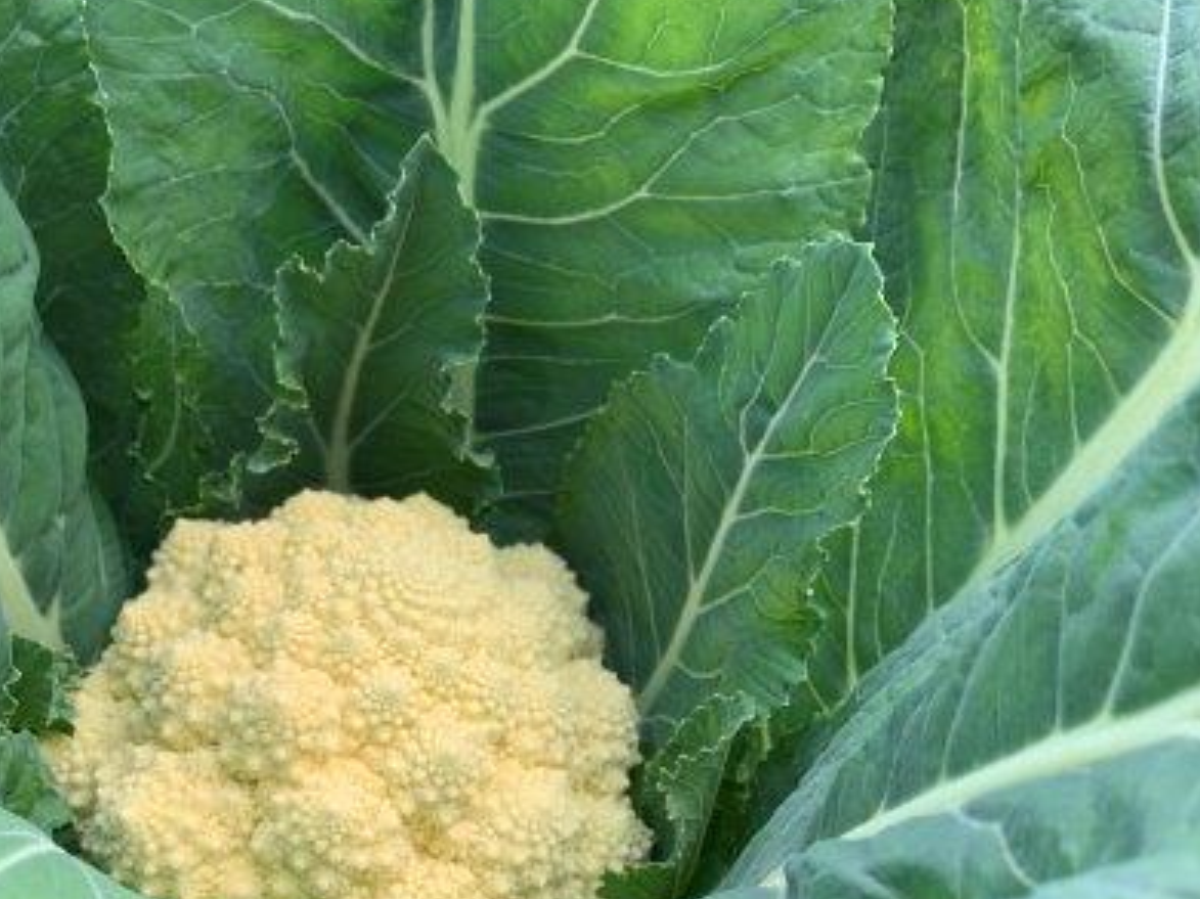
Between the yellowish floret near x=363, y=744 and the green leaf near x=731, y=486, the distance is 11.0 cm.
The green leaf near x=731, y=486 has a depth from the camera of 79.3 cm.
